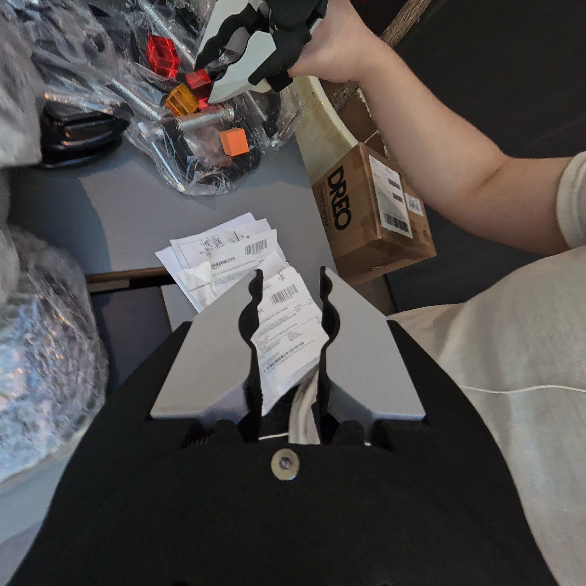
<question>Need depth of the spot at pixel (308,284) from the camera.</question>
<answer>In camera coordinates, the spot at pixel (308,284) has a depth of 14.8in.</answer>
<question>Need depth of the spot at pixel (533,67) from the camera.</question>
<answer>In camera coordinates, the spot at pixel (533,67) has a depth of 48.1in.</answer>
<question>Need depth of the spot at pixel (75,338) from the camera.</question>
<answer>In camera coordinates, the spot at pixel (75,338) has a depth of 6.8in.</answer>
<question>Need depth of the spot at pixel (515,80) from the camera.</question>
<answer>In camera coordinates, the spot at pixel (515,80) has a depth of 50.1in.</answer>
